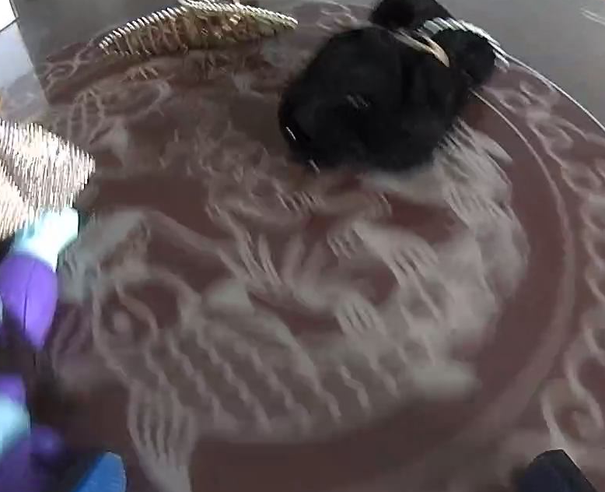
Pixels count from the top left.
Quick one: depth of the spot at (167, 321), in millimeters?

140 millimeters

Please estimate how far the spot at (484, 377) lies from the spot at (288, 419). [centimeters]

5.6 centimeters

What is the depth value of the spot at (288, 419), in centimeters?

12.0 centimeters

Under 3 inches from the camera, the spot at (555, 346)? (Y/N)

N

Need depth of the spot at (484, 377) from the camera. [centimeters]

12.5 centimeters

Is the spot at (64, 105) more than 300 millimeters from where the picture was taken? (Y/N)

N

